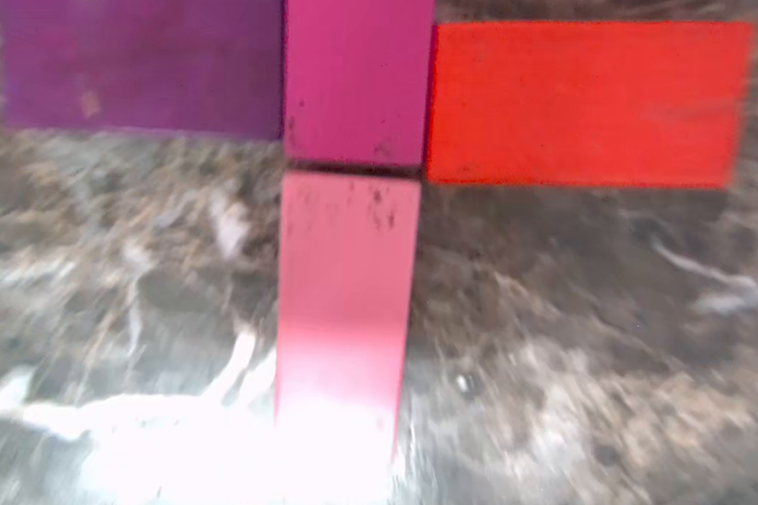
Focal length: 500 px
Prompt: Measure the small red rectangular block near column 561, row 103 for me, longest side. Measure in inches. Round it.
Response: 2 inches

